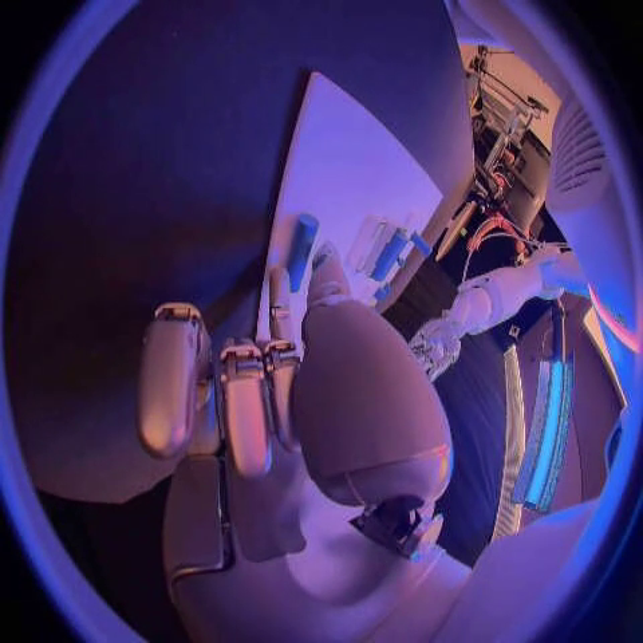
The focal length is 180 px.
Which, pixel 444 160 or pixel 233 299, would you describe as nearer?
pixel 233 299

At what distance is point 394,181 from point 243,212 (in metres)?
0.157

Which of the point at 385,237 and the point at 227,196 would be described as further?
the point at 385,237

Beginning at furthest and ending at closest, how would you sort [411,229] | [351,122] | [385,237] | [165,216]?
[411,229]
[385,237]
[351,122]
[165,216]

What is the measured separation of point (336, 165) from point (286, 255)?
6.4 centimetres

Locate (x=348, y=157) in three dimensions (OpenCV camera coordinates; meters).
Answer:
(0.023, -0.092, 0.106)

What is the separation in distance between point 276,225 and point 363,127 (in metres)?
0.083

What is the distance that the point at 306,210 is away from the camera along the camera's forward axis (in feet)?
0.385

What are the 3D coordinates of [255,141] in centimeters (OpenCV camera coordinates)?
(-3.0, -7.0, 6.8)

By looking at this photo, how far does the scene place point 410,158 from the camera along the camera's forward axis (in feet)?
0.481

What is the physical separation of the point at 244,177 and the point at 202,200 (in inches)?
0.92

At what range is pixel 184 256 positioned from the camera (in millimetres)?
82

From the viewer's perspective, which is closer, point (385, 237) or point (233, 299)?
point (233, 299)

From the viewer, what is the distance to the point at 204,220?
0.255 ft

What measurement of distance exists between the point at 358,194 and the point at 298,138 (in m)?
0.078

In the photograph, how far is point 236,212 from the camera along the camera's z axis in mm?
88

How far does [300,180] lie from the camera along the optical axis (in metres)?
0.097

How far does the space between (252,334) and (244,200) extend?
0.114 m

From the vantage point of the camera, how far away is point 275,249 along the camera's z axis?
12.2 centimetres

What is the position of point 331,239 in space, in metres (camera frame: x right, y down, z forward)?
(0.014, -0.060, 0.157)

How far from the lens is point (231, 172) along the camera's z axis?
0.233 feet

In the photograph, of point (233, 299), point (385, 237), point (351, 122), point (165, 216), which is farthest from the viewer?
point (385, 237)

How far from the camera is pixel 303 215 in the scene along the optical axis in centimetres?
11.0
